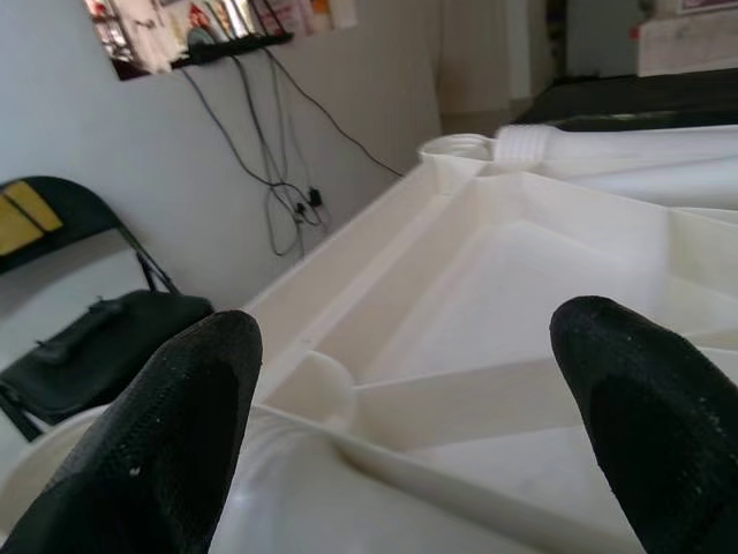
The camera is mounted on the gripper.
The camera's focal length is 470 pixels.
From this vantage point, how far off is the spot at pixel [231, 455], in cm? No need to be exact.
=> Roughly 8 cm
From this vantage point, how far off is the spot at pixel [469, 157], in cm? No need to be exact.
=> Roughly 30 cm
From this vantage point, how far off is the spot at pixel [466, 284], in cm? No need to be exact.
=> Roughly 22 cm
From this vantage point, how far off is the spot at pixel [381, 484], in cm? No need to be exact.
=> Roughly 13 cm
From this vantage point, how far off is the spot at pixel [367, 304], in cm? No need to be exact.
=> Roughly 20 cm
